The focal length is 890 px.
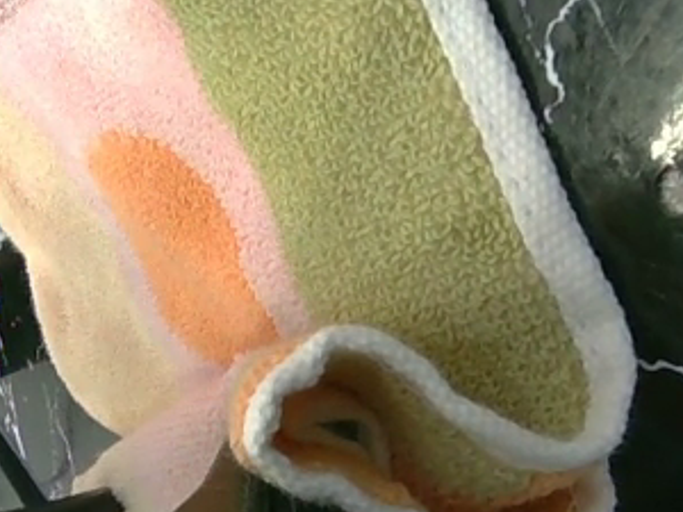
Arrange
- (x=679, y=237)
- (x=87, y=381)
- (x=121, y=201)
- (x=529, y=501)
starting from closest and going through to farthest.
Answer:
(x=679, y=237) → (x=529, y=501) → (x=121, y=201) → (x=87, y=381)

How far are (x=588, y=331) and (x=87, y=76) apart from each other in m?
0.085

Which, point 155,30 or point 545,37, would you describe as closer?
point 545,37

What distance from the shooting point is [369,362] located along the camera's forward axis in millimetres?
113

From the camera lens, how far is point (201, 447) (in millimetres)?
157

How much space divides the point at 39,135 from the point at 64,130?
0.011 meters

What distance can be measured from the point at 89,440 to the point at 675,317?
0.222 metres

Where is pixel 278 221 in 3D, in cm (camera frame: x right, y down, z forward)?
(-0.9, -0.5, 12.1)

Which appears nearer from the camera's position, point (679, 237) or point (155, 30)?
point (679, 237)

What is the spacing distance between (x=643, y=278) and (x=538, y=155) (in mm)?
17

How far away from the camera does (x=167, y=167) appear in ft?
0.439

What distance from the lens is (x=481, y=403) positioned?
0.111m

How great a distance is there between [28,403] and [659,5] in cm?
29.0

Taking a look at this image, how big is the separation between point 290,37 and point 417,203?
2.6 centimetres

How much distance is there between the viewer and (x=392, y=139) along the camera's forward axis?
0.106 metres

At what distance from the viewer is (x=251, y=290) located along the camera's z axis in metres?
0.131

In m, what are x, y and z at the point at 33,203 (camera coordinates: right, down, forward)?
(-0.061, -0.010, 0.174)

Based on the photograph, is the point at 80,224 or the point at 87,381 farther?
the point at 87,381

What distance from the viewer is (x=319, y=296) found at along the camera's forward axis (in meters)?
0.121

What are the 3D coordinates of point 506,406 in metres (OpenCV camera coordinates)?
(0.020, 0.018, 0.109)

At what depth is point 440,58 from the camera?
10.1cm

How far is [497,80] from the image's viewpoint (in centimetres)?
9.9

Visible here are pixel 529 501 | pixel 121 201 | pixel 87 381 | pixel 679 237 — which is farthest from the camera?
pixel 87 381
